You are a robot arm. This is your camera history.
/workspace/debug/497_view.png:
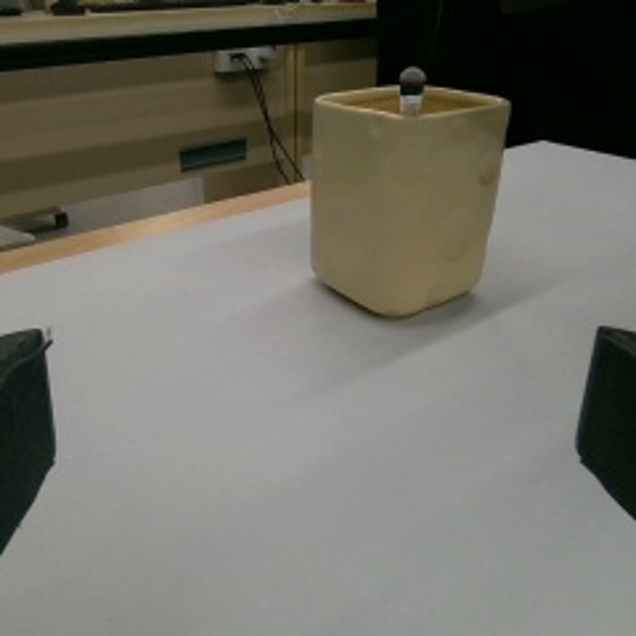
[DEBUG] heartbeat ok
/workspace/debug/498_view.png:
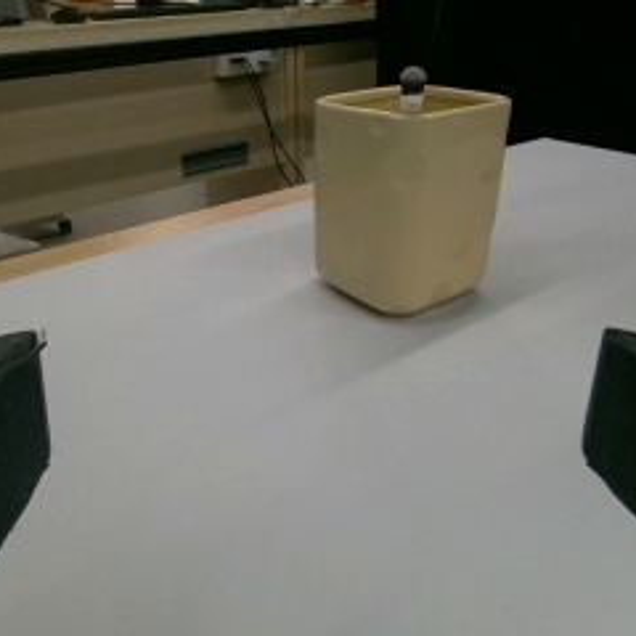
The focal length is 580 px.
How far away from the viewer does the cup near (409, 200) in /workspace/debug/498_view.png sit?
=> I'd say 28.2cm.
